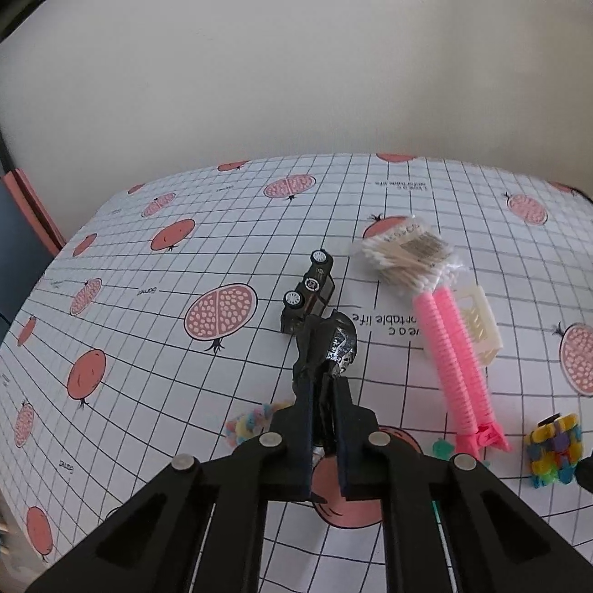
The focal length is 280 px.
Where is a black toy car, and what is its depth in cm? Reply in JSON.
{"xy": [311, 295], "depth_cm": 19.6}
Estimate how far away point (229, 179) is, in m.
0.411
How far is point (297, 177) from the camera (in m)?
0.371
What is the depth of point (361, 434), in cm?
8.6
